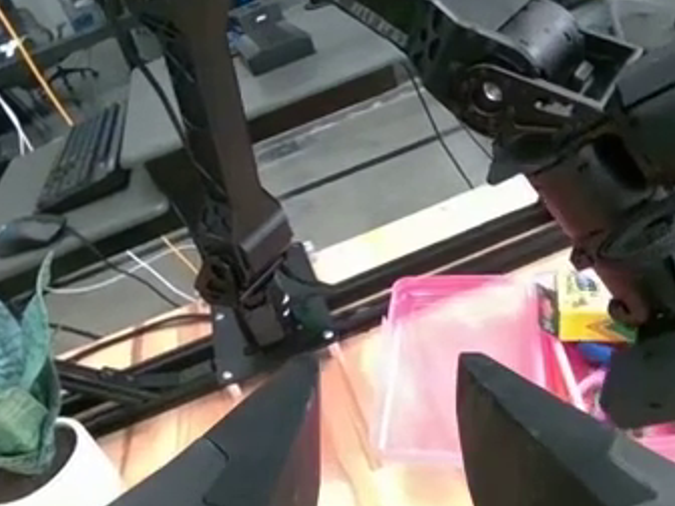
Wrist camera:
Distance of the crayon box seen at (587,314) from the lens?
51.2cm.
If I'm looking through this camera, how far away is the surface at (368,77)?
96.7cm.
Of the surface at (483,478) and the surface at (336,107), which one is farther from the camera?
The surface at (336,107).
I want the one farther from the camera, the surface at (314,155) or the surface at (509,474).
The surface at (314,155).
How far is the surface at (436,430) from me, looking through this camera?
53.0cm.
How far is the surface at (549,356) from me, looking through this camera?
54.9cm.
